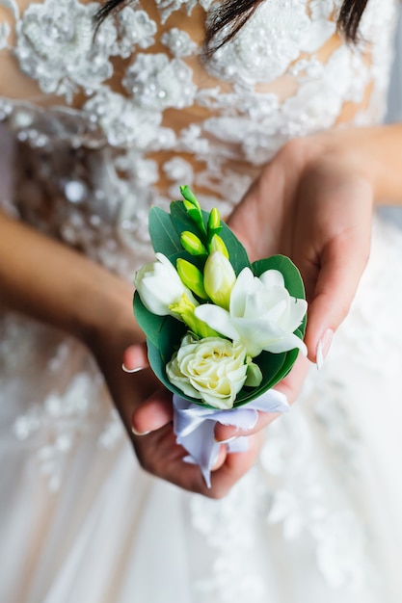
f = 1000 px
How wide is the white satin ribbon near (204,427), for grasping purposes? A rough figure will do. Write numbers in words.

two centimetres

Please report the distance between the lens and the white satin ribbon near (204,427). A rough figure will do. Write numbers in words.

forty-six centimetres

